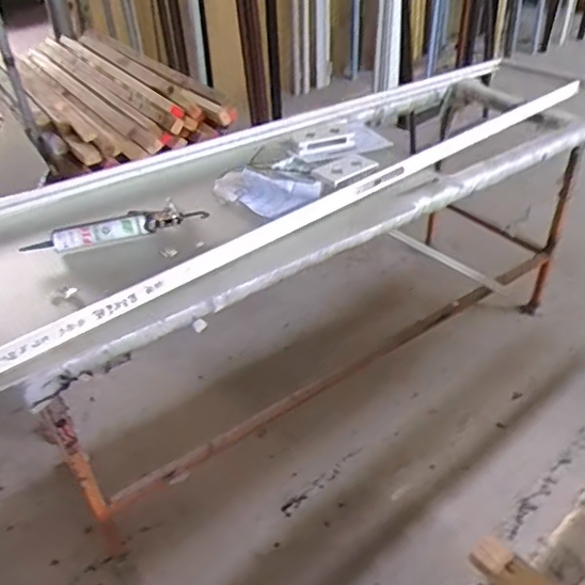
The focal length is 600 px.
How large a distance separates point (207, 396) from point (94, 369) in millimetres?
914

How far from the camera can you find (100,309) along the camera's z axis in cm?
121.8

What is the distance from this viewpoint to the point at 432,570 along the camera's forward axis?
5.374 feet

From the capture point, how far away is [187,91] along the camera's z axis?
2357 millimetres

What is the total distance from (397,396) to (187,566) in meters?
0.878

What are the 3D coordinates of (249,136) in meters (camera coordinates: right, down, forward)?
(-0.138, -0.499, 1.908)

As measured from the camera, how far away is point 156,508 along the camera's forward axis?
186.4cm

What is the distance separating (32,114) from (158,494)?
56.74 inches

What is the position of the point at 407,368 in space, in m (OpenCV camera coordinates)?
(0.401, 0.267, 2.089)

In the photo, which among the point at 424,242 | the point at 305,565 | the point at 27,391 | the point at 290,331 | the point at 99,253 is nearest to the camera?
the point at 27,391

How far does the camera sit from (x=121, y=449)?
2023 millimetres

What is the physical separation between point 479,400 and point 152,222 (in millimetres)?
1330

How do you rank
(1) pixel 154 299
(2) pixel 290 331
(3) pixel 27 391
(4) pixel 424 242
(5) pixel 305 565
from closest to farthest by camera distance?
(3) pixel 27 391, (1) pixel 154 299, (5) pixel 305 565, (2) pixel 290 331, (4) pixel 424 242

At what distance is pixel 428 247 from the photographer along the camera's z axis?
285.9cm

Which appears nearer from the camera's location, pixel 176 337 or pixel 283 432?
pixel 283 432

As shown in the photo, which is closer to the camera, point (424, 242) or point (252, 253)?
point (252, 253)

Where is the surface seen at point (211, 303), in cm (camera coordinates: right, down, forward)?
(-17.6, 2.4, 130.7)

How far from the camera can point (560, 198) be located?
2159 mm

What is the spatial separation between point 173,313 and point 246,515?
823mm

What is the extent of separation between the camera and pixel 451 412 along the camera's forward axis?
2.083 m

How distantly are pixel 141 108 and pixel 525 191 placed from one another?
59.45 inches

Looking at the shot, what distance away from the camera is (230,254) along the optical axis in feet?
4.431
